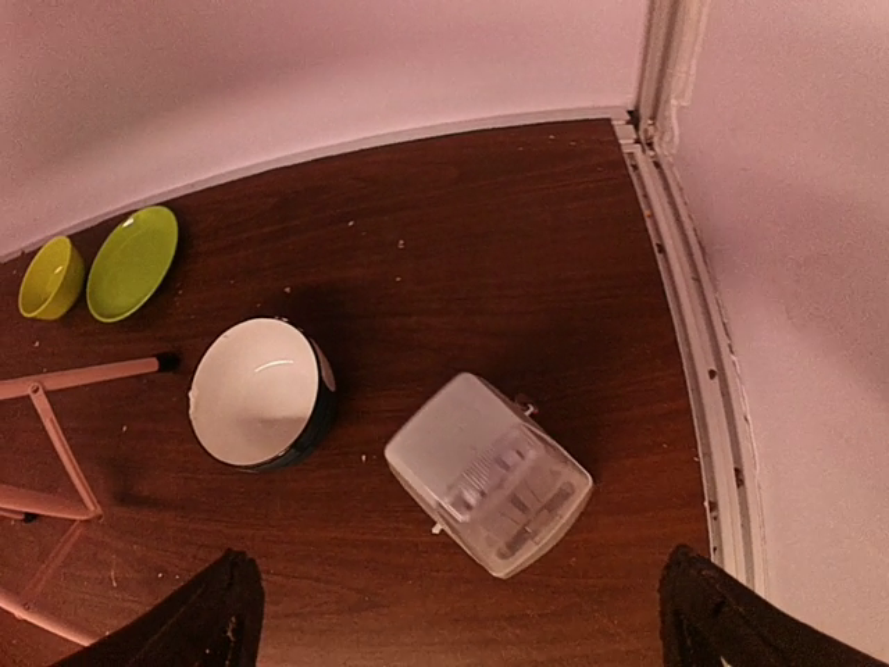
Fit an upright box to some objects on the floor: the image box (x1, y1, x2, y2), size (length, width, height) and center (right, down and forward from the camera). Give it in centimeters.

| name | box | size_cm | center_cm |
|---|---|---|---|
| white and black bowl | [189, 318, 336, 471] | [11.6, 10.9, 6.4] | [-13.1, 5.3, 34.1] |

